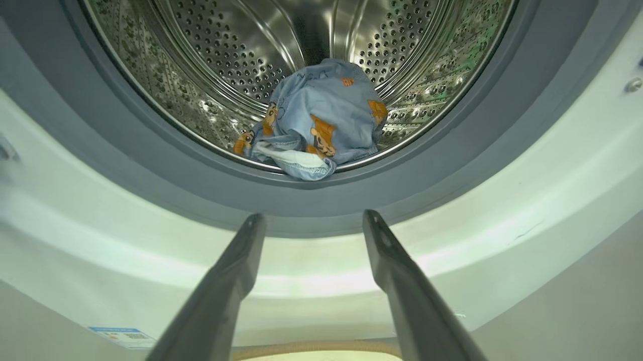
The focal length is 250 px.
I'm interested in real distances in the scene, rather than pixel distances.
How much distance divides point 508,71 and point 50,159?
29.7 centimetres

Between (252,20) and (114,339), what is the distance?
20.46 inches

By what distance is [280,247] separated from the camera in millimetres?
219

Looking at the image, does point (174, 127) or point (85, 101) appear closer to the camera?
point (85, 101)

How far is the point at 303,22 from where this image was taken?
42.7cm

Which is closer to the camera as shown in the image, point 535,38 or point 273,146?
point 535,38

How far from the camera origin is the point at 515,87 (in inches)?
6.20

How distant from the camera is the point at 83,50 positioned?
0.151 meters

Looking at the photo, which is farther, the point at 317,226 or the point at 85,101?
the point at 317,226

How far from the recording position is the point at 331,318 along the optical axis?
297 millimetres

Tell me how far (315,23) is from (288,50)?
69 millimetres

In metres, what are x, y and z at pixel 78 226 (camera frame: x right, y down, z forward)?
(-0.179, 0.038, 0.176)

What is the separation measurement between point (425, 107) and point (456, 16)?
161mm

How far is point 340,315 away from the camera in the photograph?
0.957ft

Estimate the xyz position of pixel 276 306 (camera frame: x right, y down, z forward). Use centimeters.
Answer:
(-4.6, 14.1, 26.2)

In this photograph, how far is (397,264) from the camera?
0.249 feet

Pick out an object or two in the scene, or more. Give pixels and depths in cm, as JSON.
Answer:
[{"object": "grey gasket", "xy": [402, 181], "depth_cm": 22.0}, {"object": "clothes", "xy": [321, 110], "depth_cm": 25.1}, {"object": "steel drum", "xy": [226, 60], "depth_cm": 46.9}]

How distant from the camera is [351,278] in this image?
10.06 inches
